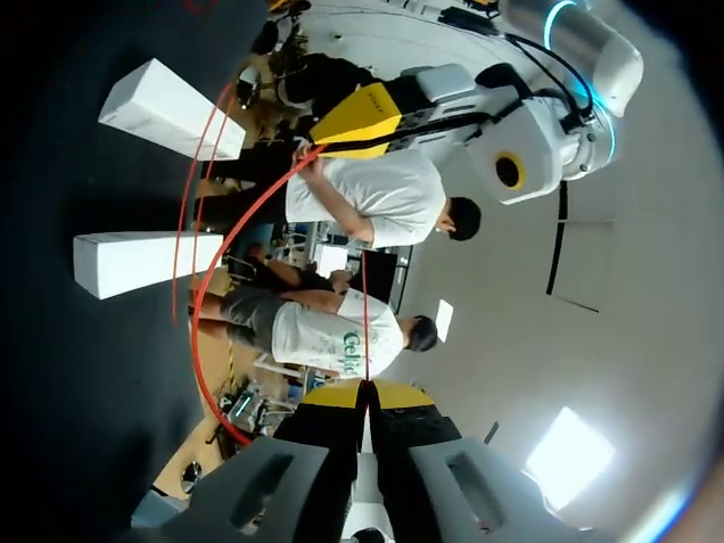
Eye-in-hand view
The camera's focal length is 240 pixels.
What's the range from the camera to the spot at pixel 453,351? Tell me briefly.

The spot at pixel 453,351 sits about 9.8 ft away.

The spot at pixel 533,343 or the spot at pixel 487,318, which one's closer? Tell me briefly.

It looks like the spot at pixel 533,343 is nearer.

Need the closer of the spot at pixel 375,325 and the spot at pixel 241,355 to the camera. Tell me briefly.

Should be the spot at pixel 375,325.

